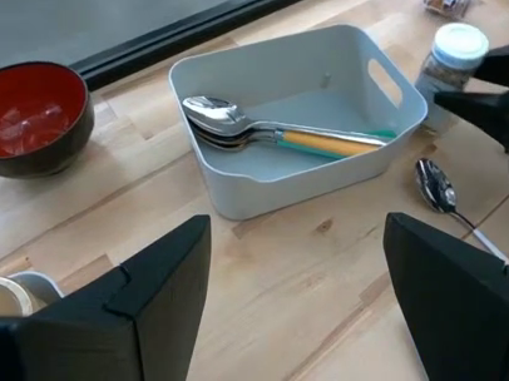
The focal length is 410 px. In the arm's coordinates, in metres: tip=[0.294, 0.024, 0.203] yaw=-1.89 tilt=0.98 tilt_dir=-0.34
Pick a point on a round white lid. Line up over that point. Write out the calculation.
Round white lid: at (460, 49)
Spot straight below the gripper: (264, 370)
Error right in the picture ≈ 0.162 m
Error up in the picture ≈ 0.229 m
Picture right, in the arm's axes = (cos(yaw), sin(yaw)) = (cos(-1.89), sin(-1.89)) = (-0.314, -0.949)
Picture up, in the arm's axes = (-sin(yaw), cos(yaw)) = (0.949, -0.314)
Move = error right × picture right + error up × picture up = 0.162 × (-0.314, -0.949) + 0.229 × (0.949, -0.314) = (0.166, -0.226) m
Target = tip + move = (0.294, 0.024) + (0.166, -0.226) = (0.460, -0.202) m
Distance to move = √(0.166² + (-0.226)²) = 0.280 m
Lined up to begin with (within 0.02 m)? 0.280 ≥ 0.02, so no
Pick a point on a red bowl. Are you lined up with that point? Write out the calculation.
Red bowl: at (20, 119)
Spot straight below the gripper: (264, 370)
Error right in the picture ≈ -0.227 m
Error up in the picture ≈ 0.200 m
Picture right, in the arm's axes = (cos(yaw), sin(yaw)) = (cos(-1.89), sin(-1.89)) = (-0.314, -0.949)
Picture up, in the arm's axes = (-sin(yaw), cos(yaw)) = (0.949, -0.314)
Move = error right × picture right + error up × picture up = -0.227 × (-0.314, -0.949) + 0.200 × (0.949, -0.314) = (0.261, 0.153) m
Target = tip + move = (0.294, 0.024) + (0.261, 0.153) = (0.555, 0.177) m
Distance to move = √(0.261² + 0.153²) = 0.303 m
Lined up (within 0.02 m)? 0.303 ≥ 0.02, so no
